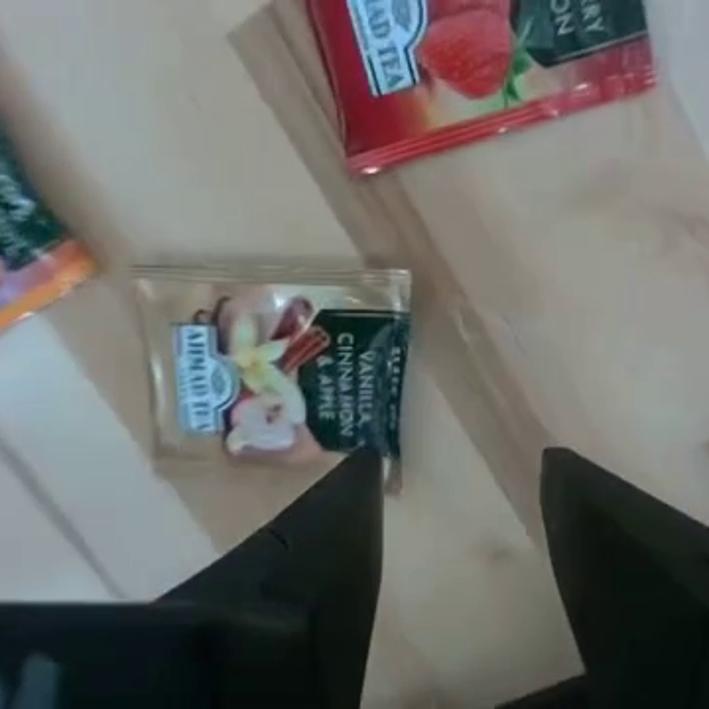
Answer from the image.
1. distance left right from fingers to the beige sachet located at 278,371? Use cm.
4.5 cm to the left
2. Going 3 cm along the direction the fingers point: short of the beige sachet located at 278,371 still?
Yes
